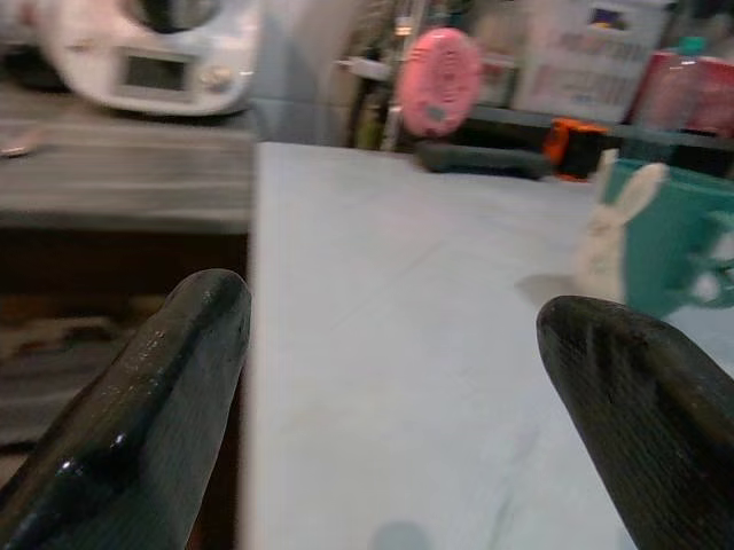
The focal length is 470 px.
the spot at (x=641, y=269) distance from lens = 29 cm
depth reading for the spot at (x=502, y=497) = 17 cm
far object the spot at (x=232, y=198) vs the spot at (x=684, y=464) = The spot at (x=232, y=198)
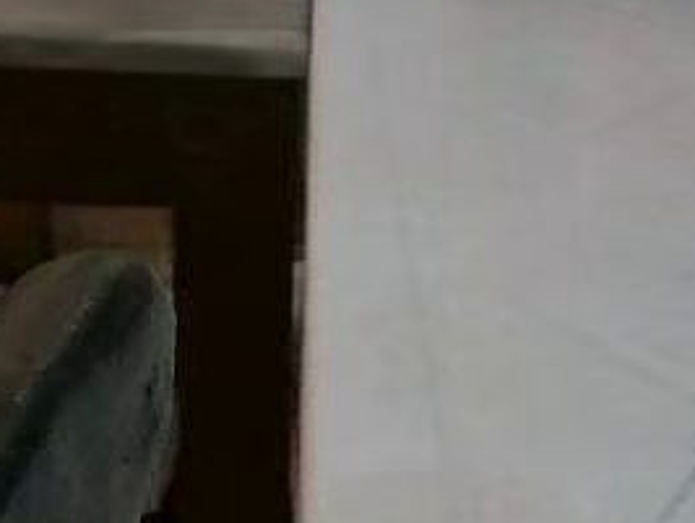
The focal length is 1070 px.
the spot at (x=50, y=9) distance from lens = 50 cm
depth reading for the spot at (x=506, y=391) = 24 cm
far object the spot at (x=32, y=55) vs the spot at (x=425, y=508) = The spot at (x=32, y=55)
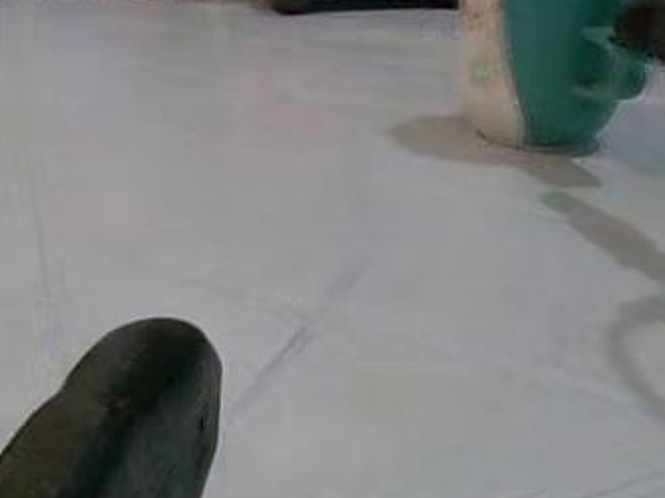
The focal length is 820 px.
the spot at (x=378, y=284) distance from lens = 26 cm
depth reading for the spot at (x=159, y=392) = 8 cm
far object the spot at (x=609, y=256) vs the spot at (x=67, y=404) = The spot at (x=609, y=256)
